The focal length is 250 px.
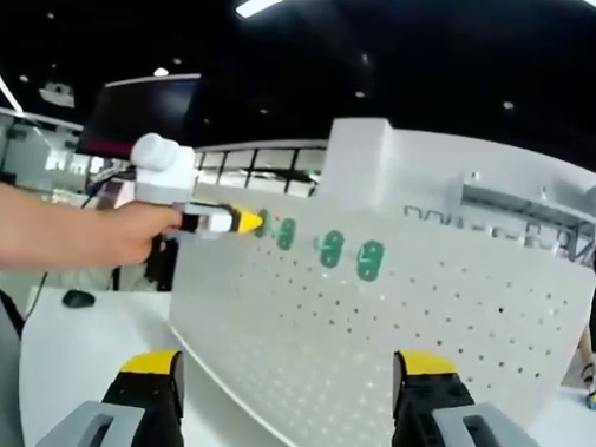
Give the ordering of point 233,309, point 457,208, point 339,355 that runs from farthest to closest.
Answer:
1. point 457,208
2. point 233,309
3. point 339,355

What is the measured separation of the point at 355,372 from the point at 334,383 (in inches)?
1.41

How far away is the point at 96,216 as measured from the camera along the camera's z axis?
19.0 centimetres

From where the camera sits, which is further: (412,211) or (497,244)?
(412,211)

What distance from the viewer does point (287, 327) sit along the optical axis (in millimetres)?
320

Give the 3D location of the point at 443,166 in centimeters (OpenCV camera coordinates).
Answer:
(160.3, -64.4, 238.5)

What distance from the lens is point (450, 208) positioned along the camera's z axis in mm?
2292

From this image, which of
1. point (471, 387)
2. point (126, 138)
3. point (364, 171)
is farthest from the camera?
point (364, 171)

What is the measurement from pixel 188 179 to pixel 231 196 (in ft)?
0.609

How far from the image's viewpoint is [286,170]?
14.085ft

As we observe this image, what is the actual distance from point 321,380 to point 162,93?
0.961 m

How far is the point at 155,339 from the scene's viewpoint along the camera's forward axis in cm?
45.9

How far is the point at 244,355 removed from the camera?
36.0 centimetres

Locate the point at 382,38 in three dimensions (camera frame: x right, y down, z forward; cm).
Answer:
(72.2, -155.9, 157.9)

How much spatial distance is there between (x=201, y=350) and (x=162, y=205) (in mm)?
346

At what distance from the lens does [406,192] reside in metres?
2.620

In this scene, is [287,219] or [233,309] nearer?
[287,219]

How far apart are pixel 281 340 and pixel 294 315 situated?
4.5cm

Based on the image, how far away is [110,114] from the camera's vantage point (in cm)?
73.4

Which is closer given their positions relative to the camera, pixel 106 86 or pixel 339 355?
pixel 339 355

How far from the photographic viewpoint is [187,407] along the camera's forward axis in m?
0.296

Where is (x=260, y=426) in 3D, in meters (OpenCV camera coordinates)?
(-0.058, 0.330, 0.305)

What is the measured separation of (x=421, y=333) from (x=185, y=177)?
0.300 meters
